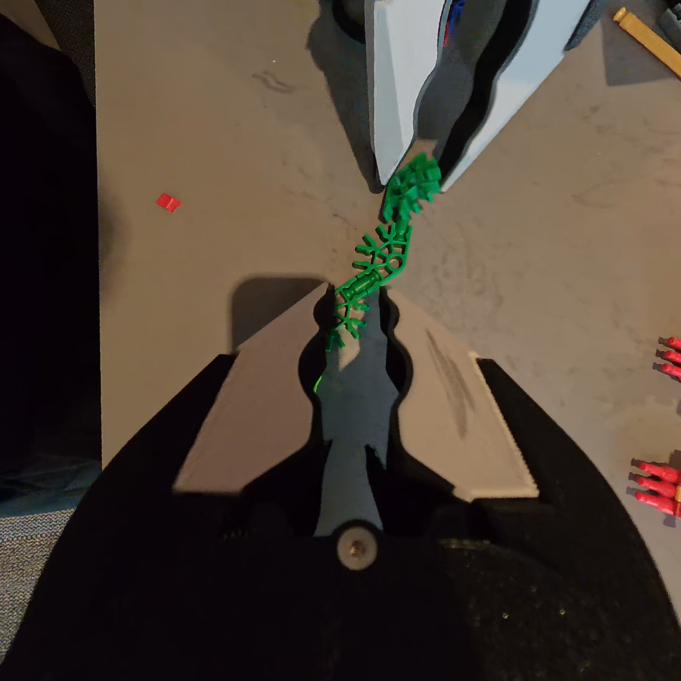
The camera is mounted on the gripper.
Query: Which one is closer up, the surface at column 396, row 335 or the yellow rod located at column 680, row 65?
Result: the surface at column 396, row 335
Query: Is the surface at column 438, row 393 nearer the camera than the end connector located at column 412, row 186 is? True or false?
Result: true
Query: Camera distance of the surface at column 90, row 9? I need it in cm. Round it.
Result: 24 centimetres
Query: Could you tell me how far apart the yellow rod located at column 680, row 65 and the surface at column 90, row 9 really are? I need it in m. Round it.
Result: 0.36 metres
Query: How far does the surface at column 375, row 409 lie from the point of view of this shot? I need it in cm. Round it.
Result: 16 centimetres
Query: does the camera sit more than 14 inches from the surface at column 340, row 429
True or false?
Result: false
